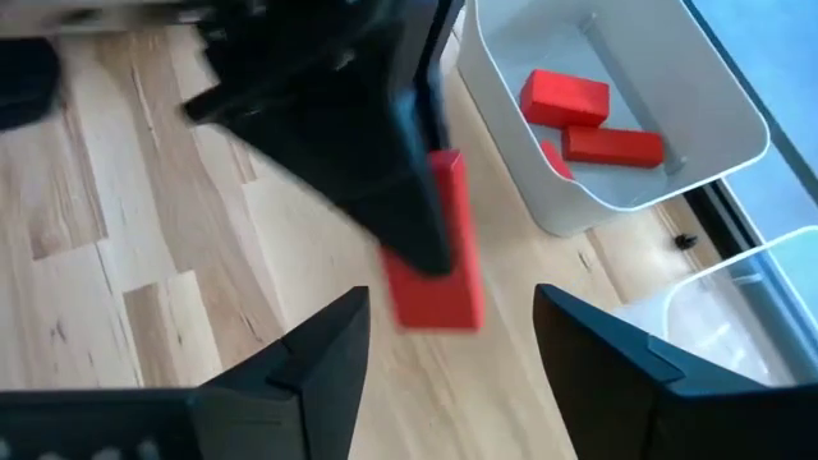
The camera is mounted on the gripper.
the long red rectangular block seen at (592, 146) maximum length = 79 mm
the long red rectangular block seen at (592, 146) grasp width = 26 mm
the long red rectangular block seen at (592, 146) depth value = 317 mm
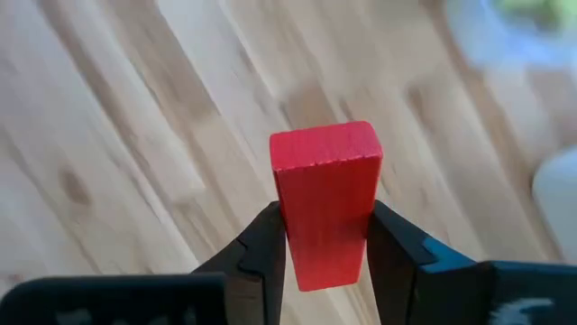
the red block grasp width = 28 mm
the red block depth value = 78 mm
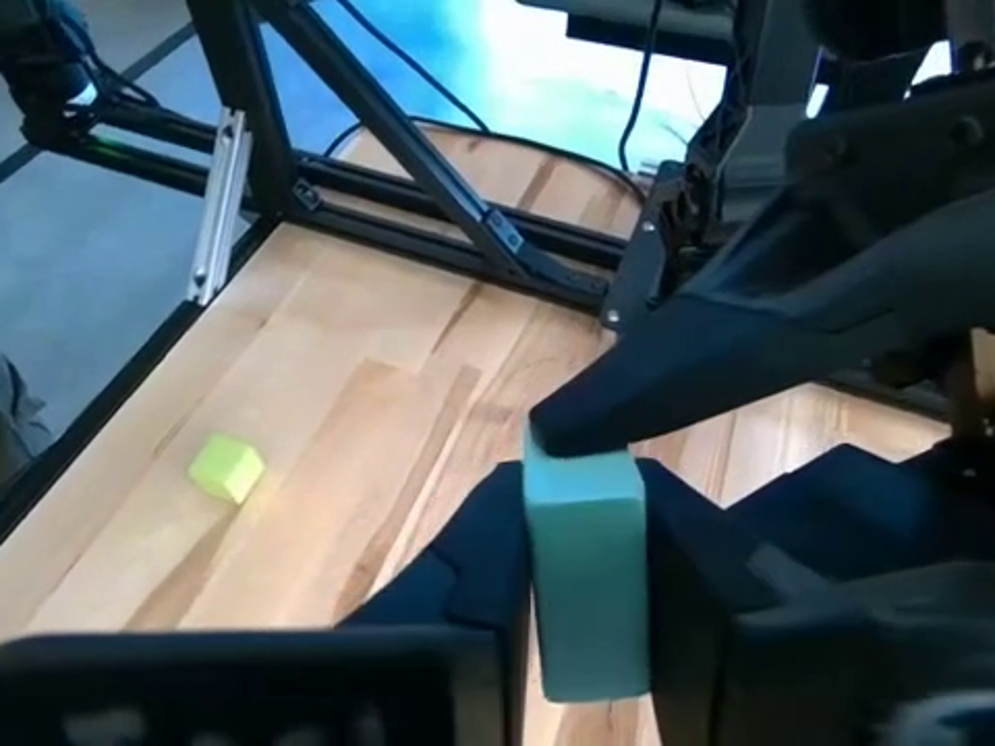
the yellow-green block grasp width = 39 mm
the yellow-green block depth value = 430 mm
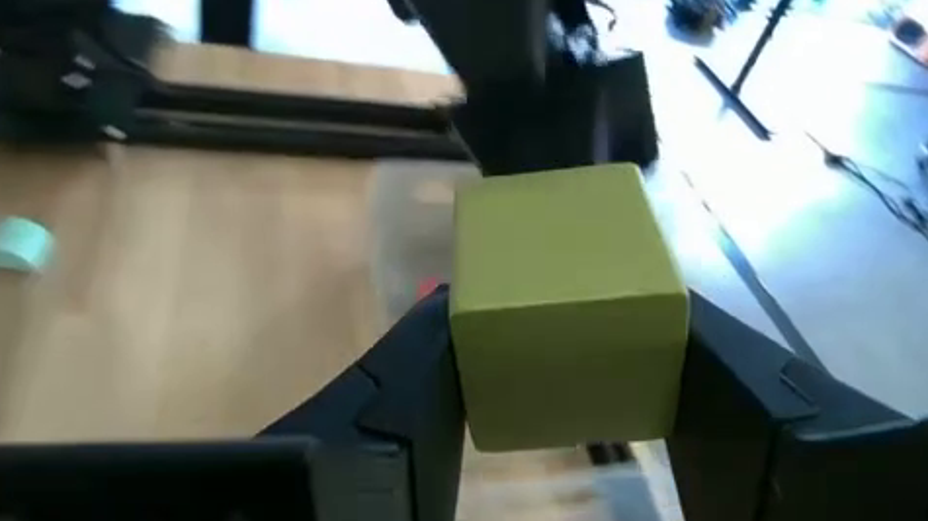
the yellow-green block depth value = 82 mm
